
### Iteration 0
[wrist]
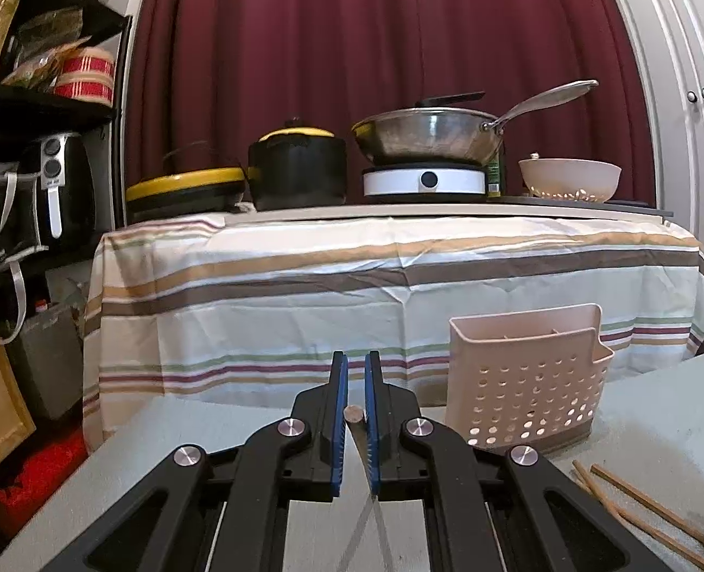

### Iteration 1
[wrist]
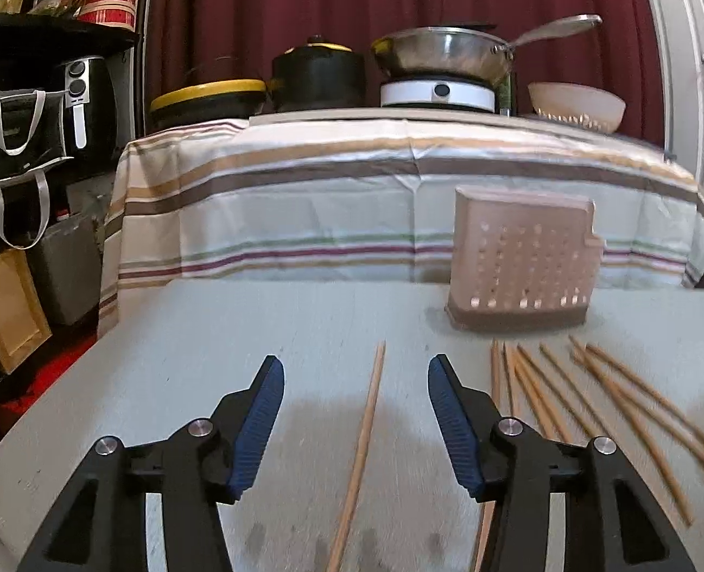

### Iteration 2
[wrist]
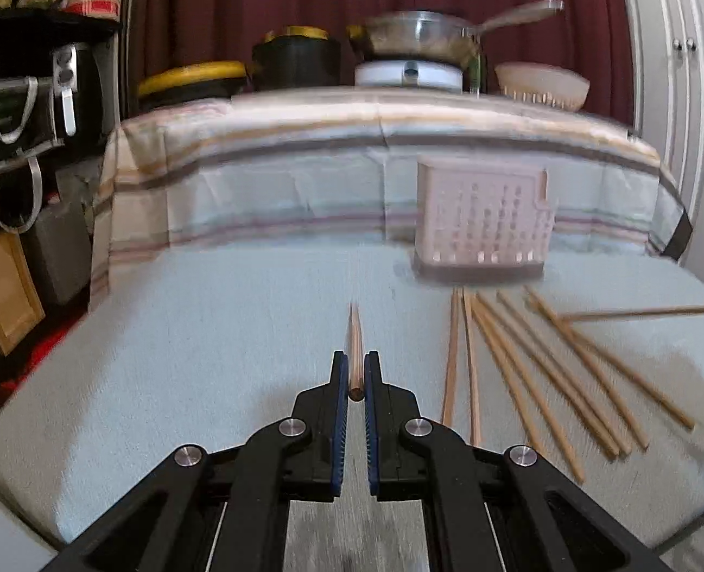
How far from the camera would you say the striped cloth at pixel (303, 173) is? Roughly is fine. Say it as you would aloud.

fifty-five centimetres

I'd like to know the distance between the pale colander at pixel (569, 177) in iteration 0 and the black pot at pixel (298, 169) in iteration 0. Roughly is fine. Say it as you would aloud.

fifty-one centimetres

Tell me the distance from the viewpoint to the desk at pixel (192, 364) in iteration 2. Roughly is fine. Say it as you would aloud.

twenty-six centimetres

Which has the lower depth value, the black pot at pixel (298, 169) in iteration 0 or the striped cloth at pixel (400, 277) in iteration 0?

the striped cloth

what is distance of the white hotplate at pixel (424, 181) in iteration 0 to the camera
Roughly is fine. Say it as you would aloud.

fifty-three centimetres

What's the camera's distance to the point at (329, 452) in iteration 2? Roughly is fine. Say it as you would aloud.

seven centimetres

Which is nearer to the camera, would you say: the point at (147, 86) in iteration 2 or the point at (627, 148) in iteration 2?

the point at (627, 148) in iteration 2

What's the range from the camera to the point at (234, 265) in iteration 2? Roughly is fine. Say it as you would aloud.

forty-four centimetres

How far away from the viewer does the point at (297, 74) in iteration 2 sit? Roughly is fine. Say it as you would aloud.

sixty-two centimetres

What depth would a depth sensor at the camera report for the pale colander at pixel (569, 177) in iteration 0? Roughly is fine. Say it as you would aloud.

forty-nine centimetres

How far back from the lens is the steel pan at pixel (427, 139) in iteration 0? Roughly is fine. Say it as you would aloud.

fifty-three centimetres

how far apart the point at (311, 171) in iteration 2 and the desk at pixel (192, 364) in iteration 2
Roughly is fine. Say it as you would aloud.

thirty-nine centimetres

